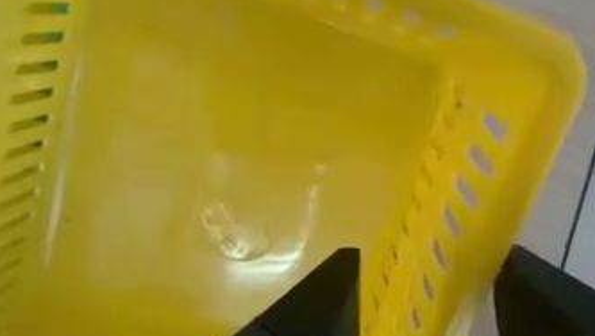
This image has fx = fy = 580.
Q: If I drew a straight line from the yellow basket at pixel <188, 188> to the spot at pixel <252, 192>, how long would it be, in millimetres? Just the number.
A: 21
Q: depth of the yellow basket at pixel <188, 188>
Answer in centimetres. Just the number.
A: 19.9
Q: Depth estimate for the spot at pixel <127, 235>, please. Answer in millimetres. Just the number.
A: 204
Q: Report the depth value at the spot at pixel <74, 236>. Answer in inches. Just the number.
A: 8.1
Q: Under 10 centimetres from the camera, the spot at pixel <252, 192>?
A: no
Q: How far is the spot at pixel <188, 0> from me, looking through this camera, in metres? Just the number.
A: 0.187
